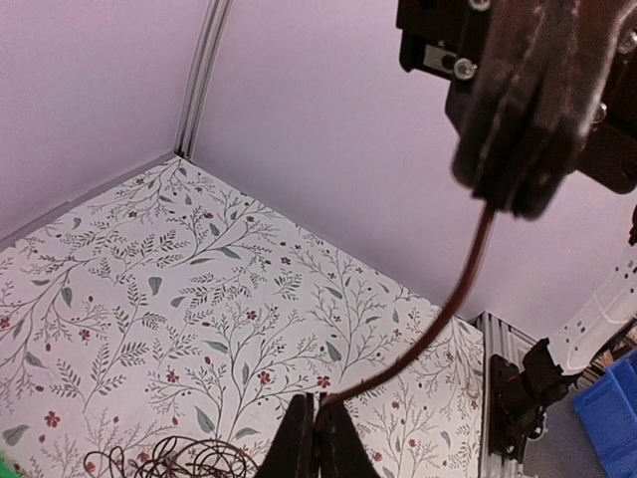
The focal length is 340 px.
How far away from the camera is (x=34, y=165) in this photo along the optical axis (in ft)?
1.179

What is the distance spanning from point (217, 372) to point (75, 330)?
0.174 m

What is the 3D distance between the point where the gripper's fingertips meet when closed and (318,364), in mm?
337

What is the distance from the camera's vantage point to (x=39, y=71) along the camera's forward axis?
290 millimetres

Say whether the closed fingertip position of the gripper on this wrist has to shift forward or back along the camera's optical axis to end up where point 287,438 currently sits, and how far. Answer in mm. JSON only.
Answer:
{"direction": "back", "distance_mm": 25}

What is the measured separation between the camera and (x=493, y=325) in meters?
0.614

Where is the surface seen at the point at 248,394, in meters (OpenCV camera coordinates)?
(-0.075, 0.179, 0.346)

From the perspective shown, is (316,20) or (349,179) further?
(349,179)

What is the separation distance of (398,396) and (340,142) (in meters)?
0.420

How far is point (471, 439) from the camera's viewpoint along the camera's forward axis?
388mm

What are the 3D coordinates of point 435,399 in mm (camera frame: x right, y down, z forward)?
(172, 236, 426)

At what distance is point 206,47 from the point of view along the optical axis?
55.6cm

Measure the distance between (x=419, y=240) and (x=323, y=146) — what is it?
24.6 cm

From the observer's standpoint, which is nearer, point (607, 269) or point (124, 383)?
point (124, 383)

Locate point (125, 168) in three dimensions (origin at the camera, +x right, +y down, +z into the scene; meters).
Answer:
(-0.359, -0.125, 0.568)

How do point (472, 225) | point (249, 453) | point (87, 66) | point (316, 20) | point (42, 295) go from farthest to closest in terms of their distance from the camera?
point (472, 225) → point (316, 20) → point (87, 66) → point (42, 295) → point (249, 453)

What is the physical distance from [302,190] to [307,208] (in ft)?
0.124

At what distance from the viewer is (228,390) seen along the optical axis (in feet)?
1.114

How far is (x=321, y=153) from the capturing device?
0.604 m

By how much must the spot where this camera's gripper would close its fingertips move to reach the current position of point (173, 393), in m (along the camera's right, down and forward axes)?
(-0.150, 0.116, 0.217)

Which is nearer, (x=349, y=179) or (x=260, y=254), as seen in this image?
(x=260, y=254)

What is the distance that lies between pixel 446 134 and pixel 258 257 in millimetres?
362

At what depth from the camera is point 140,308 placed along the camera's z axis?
372 mm

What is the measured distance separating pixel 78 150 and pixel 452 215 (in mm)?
637

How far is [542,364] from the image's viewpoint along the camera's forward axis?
378mm

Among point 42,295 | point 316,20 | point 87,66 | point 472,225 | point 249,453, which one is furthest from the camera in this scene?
point 472,225

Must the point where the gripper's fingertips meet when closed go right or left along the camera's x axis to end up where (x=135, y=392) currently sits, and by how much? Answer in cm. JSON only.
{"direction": "left", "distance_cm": 18.7}
